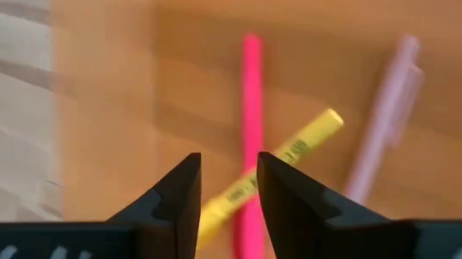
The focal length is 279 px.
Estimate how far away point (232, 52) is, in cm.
15.5
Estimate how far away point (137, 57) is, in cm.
17.4
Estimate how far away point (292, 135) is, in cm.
15.0
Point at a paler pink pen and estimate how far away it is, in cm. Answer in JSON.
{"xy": [380, 124], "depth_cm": 13.4}
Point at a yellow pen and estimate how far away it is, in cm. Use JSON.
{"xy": [311, 135], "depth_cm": 14.5}
